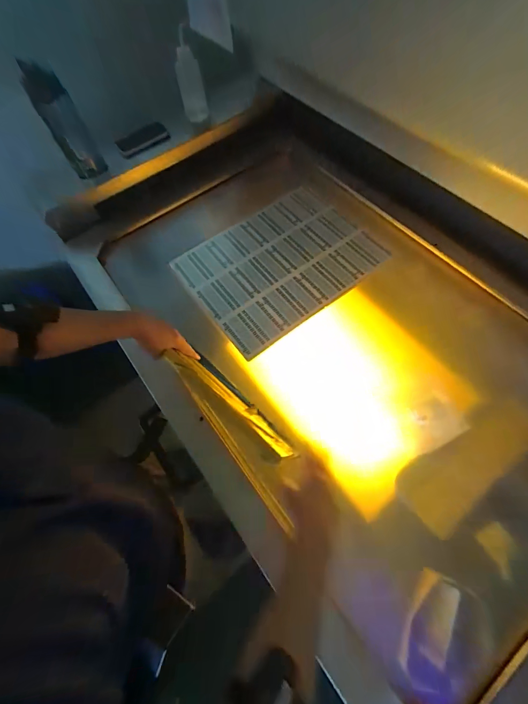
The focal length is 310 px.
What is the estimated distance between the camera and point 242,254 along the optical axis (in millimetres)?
893

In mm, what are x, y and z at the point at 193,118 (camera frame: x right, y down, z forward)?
(-244, -809, 1062)

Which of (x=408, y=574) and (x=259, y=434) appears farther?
(x=408, y=574)

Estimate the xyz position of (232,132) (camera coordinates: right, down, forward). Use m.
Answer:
(-0.108, -0.753, 1.055)

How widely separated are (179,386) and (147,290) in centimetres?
48.5

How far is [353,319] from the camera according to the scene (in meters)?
0.940

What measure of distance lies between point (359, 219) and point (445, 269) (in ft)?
0.966

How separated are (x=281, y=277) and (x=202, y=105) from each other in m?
0.669

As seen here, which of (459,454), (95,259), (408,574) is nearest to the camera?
(408,574)

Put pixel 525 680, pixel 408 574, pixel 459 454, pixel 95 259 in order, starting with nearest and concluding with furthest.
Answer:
1. pixel 525 680
2. pixel 408 574
3. pixel 459 454
4. pixel 95 259

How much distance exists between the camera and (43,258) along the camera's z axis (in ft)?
3.216

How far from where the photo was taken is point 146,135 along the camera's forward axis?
3.256ft

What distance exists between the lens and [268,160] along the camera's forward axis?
1.075 metres

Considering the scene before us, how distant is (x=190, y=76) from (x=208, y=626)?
136.1cm

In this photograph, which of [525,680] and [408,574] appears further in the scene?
[408,574]

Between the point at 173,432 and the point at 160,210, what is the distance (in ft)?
2.312

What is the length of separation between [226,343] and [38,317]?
0.573m

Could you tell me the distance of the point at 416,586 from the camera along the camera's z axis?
25.97 inches

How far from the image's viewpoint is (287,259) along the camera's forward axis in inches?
34.72

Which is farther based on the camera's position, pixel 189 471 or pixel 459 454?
pixel 459 454

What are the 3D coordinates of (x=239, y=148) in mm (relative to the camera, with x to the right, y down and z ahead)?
(-86, -702, 1061)

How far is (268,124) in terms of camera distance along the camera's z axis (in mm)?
1047

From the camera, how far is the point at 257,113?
39.82 inches
